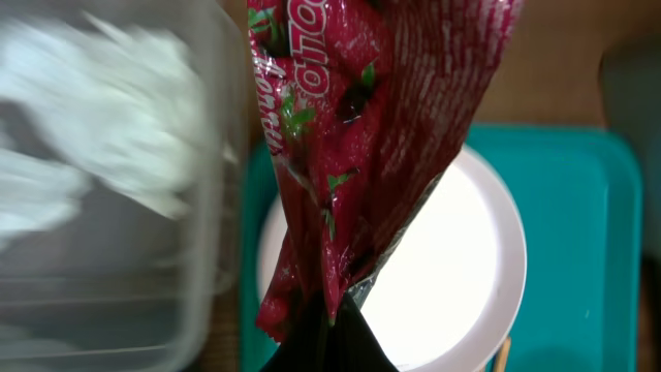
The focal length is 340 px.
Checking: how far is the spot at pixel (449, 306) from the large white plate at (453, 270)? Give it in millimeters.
27 mm

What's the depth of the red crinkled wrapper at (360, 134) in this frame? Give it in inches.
3.8 in

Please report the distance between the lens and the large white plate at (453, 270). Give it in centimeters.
24.8 cm

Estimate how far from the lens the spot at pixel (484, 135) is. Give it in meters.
0.243 m

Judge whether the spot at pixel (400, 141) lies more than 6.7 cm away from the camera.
yes

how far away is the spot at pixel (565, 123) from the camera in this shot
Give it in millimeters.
267 mm

